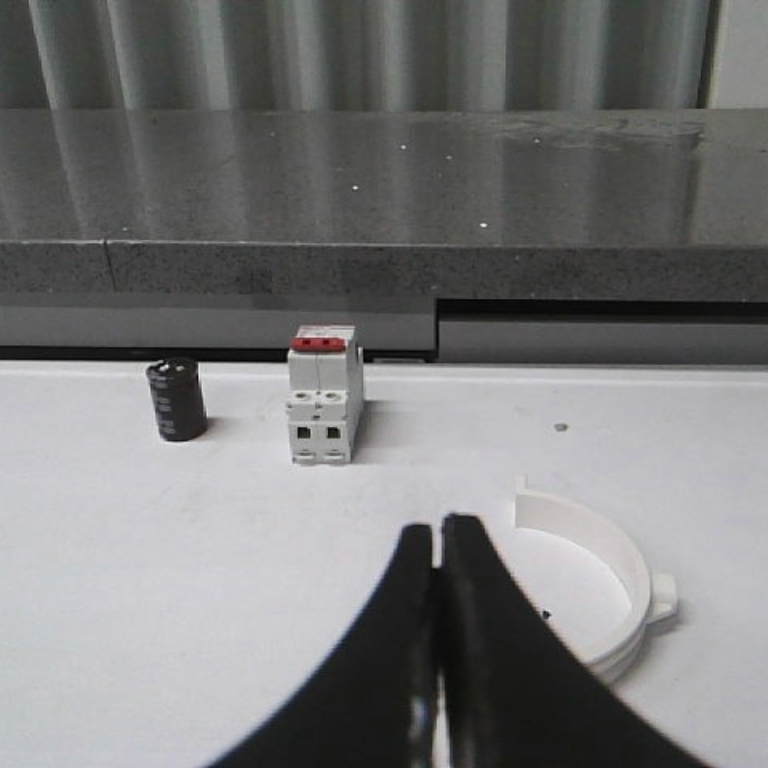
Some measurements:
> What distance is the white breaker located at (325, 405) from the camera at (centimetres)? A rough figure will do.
Depth: 46 cm.
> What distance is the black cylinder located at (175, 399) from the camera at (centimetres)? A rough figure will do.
Depth: 48 cm.
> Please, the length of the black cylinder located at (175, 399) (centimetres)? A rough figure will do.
5 cm, roughly.
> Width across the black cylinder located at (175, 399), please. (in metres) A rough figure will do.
0.03 m, roughly.
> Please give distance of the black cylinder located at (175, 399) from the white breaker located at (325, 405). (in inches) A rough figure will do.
Straight line: 4 in.
